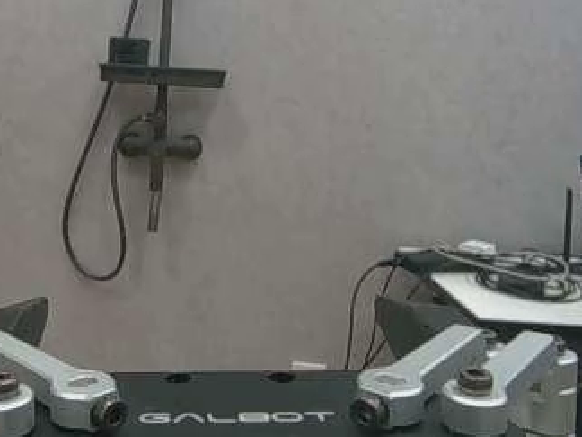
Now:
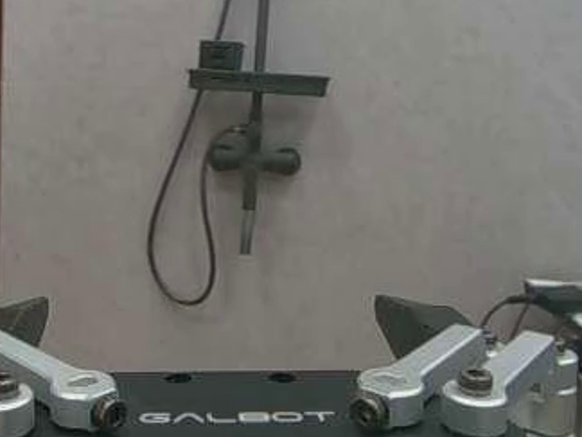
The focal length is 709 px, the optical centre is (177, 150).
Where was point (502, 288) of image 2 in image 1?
[374, 254]
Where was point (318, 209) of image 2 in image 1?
[218, 190]
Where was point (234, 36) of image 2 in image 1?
[141, 33]
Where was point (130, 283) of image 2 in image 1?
[46, 262]
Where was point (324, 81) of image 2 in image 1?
[222, 75]
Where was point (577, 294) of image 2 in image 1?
[434, 256]
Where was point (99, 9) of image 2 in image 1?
[15, 7]
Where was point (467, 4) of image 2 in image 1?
[346, 7]
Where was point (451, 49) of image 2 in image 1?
[333, 46]
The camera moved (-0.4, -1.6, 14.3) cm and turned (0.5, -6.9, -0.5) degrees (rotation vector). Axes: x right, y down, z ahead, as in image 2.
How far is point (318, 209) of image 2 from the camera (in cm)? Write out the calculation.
Same point in image 1: (218, 190)
Lens distortion: small
Without the rotation = (218, 190) rotated by (-0.5, 6.9, 0.5) degrees = (304, 198)
Parallax in x = 304 - 318 = -14 px
Pixels from centre = 304 - 177 = 127 px
Depth = (focal length * move right - pixels from centre * move ahead) / parallax = (709 * (-0.4) - 127 * 14.3) / (-14) = (-283.6 - 1816.1) / (-14) = -2099.7 / (-14) = 150.0 cm
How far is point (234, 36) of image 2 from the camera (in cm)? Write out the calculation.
Same point in image 1: (141, 33)
Lens distortion: small
Without the rotation = (141, 33) rotated by (-0.5, 6.9, 0.5) degrees = (227, 39)
Parallax in x = 227 - 234 = -7 px, too small to triangulate
Estimated depth ≈ 152.2 cm
